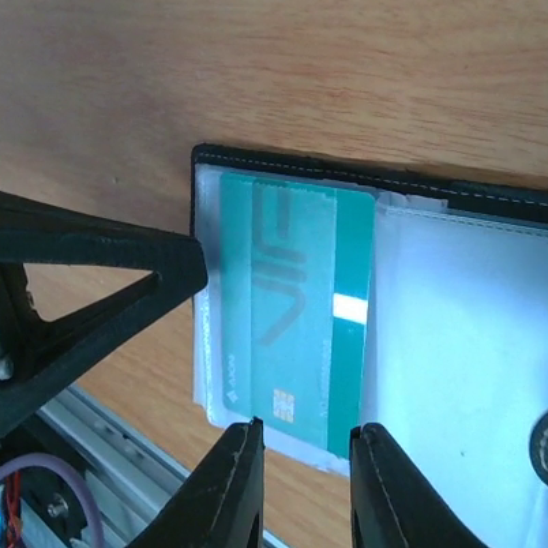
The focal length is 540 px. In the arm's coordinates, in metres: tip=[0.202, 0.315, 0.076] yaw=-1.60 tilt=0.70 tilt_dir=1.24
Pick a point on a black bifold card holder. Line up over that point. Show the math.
Black bifold card holder: at (526, 331)
Going straight down, the gripper lands at: (443, 350)
Error right in the picture ≈ 0.020 m
Error up in the picture ≈ 0.011 m
Picture right, in the arm's axes = (cos(yaw), sin(yaw)) = (cos(-1.60), sin(-1.60)) = (-0.029, -1.000)
Picture up, in the arm's axes = (-sin(yaw), cos(yaw)) = (1.000, -0.029)
Move = error right · picture right + error up · picture up = 0.020 · (-0.029, -1.000) + 0.011 · (1.000, -0.029) = (0.010, -0.020) m
Goal = tip + move = (0.202, 0.315) + (0.010, -0.020) = (0.212, 0.295) m
Length of the move = √(0.010² + (-0.020)²) = 0.022 m
Lined up already (within 0.02 m)? 0.022 ≥ 0.02, so no
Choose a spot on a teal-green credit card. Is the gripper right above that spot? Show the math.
Teal-green credit card: at (296, 250)
Going straight down, the gripper lands at: (443, 350)
Error right in the picture ≈ -0.048 m
Error up in the picture ≈ 0.020 m
Picture right, in the arm's axes = (cos(yaw), sin(yaw)) = (cos(-1.60), sin(-1.60)) = (-0.029, -1.000)
Picture up, in the arm's axes = (-sin(yaw), cos(yaw)) = (1.000, -0.029)
Move = error right · picture right + error up · picture up = -0.048 · (-0.029, -1.000) + 0.020 · (1.000, -0.029) = (0.021, 0.047) m
Goal = tip + move = (0.202, 0.315) + (0.021, 0.047) = (0.223, 0.362) m
Length of the move = √(0.021² + 0.047²) = 0.051 m
Lined up (within 0.02 m)? 0.051 ≥ 0.02, so no
